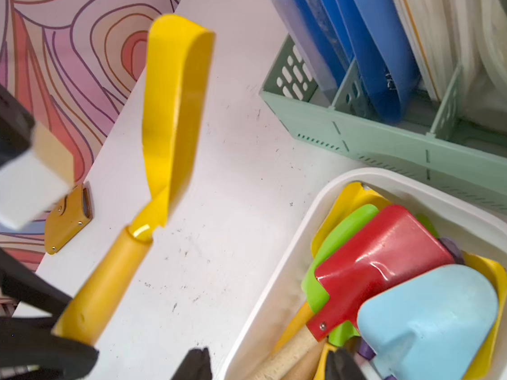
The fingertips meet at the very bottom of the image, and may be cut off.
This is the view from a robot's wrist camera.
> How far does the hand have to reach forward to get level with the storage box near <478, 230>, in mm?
Approximately 125 mm.
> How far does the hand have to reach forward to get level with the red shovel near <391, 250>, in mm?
Approximately 130 mm.
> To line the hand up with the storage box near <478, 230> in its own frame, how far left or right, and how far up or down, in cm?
Right: 14.8 cm / down: 3.2 cm.
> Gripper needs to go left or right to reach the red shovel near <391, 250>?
Right.
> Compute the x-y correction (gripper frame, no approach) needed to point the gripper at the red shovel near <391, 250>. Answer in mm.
Right: 90 mm / down: 53 mm.
